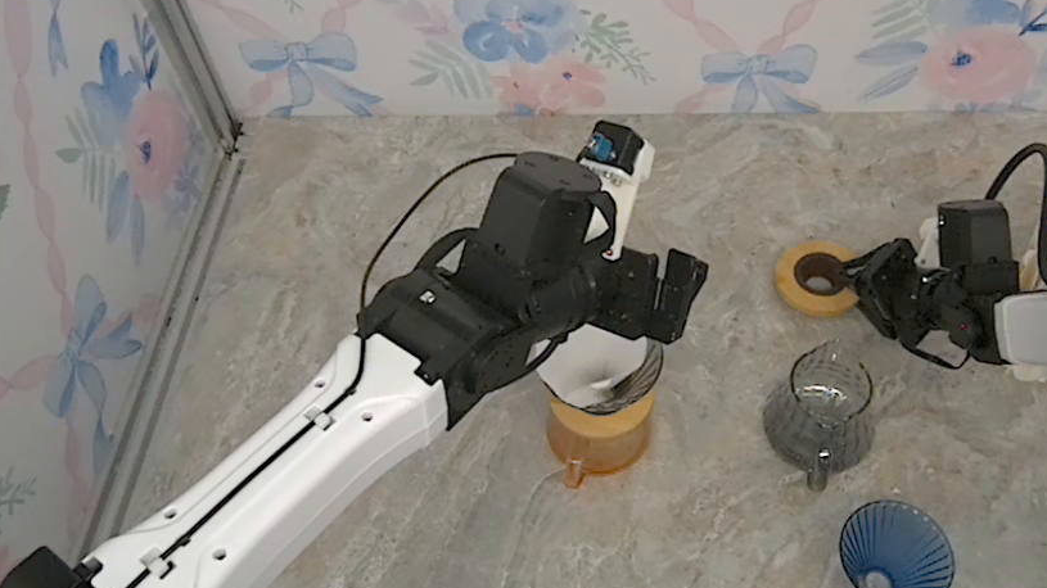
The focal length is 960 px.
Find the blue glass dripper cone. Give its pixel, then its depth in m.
(897, 559), 0.847 m
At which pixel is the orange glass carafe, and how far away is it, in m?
(583, 443), 0.879 m
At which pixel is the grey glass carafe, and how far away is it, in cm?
(821, 423), 88.1 cm
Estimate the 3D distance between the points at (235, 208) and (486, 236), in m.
0.703
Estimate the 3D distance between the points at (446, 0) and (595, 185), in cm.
60.8
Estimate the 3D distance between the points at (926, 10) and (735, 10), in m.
0.228
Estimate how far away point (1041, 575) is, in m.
0.877
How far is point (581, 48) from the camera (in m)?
1.181
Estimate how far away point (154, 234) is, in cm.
111.2
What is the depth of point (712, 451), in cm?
94.9
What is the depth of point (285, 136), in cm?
122.5
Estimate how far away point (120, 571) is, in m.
0.424
